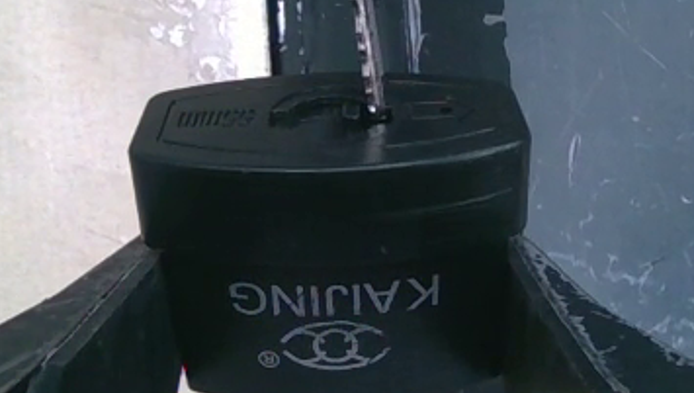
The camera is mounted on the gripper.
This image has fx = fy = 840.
What is the depth separation between pixel (0,341) and pixel (544,32), the farther of the two in cm? Around 30.3 cm
What's the distance from my viewpoint to pixel (540,196) in cm? Around 39.6 cm
For pixel (192,173) and pixel (399,32), whose distance to the camera is larger? Pixel (399,32)
Guess how far pixel (73,261) is from the lens. Give it in cm. Around 33.0 cm
